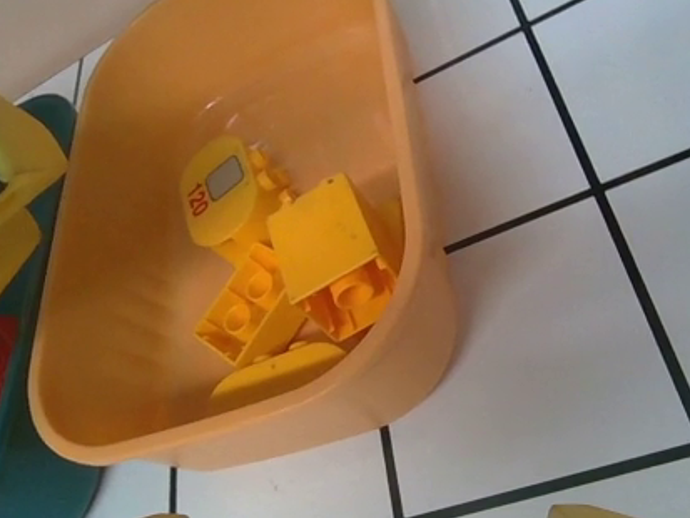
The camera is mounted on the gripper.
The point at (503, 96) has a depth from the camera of 291 millimetres.
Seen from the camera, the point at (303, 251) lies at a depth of 211 millimetres.
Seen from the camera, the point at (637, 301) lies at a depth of 218 millimetres.
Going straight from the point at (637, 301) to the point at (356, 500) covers 119 millimetres.
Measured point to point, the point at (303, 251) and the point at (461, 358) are 74 millimetres apart.
